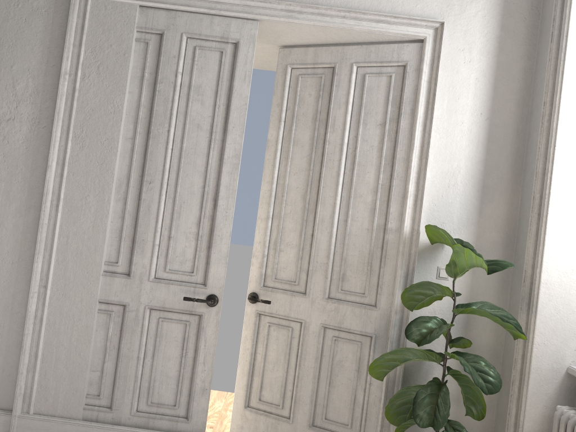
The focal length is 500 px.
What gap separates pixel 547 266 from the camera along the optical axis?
2.78 m

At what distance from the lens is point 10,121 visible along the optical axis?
321 centimetres

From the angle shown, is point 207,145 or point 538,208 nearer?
point 538,208

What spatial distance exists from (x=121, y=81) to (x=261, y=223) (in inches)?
52.0

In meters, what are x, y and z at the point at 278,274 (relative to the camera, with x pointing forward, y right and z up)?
(3.51, -0.07, -0.38)

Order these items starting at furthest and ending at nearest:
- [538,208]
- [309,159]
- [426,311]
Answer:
[309,159] > [426,311] > [538,208]

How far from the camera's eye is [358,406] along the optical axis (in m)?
3.21

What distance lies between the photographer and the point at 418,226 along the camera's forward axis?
3124mm

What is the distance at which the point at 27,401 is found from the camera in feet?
10.3

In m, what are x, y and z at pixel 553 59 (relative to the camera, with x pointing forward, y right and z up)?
(2.90, 1.54, 0.94)

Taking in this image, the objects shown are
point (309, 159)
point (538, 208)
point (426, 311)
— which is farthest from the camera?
point (309, 159)

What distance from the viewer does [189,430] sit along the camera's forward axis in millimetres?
3160

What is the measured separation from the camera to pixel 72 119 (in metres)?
3.20

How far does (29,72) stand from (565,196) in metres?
3.35

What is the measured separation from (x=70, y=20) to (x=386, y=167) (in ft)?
7.35

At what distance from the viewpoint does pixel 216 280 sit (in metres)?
3.19

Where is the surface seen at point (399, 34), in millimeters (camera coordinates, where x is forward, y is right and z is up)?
(3190, 714, 1191)

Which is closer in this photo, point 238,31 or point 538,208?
point 538,208

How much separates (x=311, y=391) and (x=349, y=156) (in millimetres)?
1599

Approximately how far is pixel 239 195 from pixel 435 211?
41869 mm

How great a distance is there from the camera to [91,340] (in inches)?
125

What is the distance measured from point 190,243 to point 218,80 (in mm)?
1075
